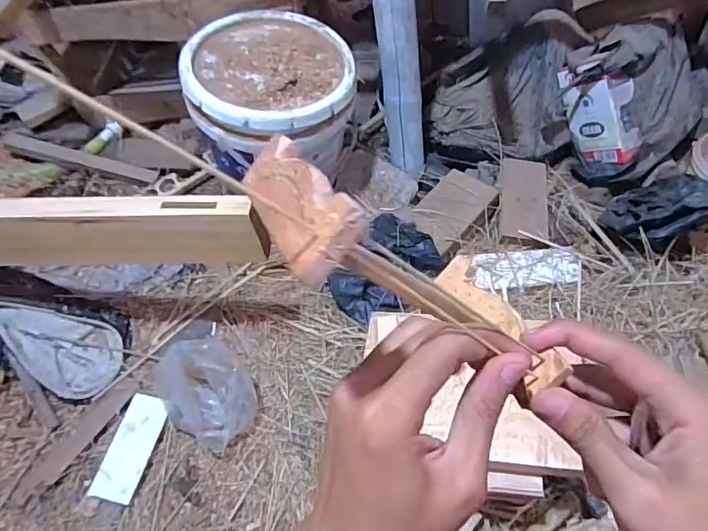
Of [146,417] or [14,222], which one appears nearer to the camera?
[146,417]

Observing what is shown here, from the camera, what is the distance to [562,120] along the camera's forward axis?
1071mm

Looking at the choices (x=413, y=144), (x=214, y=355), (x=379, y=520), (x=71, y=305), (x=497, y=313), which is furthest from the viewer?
(x=413, y=144)

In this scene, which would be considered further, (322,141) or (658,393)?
(322,141)

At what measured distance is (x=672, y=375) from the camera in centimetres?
21.1

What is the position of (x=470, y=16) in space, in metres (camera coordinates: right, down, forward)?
(0.324, -0.684, 1.326)

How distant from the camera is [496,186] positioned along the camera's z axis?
41.74 inches

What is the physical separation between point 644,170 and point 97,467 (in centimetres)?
114.1

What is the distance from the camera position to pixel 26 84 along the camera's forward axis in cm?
130.1

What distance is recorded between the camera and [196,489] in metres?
0.807

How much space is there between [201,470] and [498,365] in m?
0.730

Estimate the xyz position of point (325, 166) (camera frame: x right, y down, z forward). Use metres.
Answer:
(-0.053, -0.194, 0.974)

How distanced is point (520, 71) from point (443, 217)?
1.331ft

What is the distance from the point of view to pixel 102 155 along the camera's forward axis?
118.0 centimetres

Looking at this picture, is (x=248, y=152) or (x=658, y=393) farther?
(x=248, y=152)

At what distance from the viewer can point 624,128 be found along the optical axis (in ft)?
3.212

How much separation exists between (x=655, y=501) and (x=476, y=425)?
7.7cm

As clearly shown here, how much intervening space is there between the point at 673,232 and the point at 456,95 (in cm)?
57.4

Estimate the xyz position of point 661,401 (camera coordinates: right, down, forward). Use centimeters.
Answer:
(13.5, 5.9, 21.3)

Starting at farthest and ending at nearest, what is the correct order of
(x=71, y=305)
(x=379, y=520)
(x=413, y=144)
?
(x=413, y=144), (x=71, y=305), (x=379, y=520)

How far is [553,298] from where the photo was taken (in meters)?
0.886

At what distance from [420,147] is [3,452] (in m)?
0.908

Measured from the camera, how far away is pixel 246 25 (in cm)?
92.1
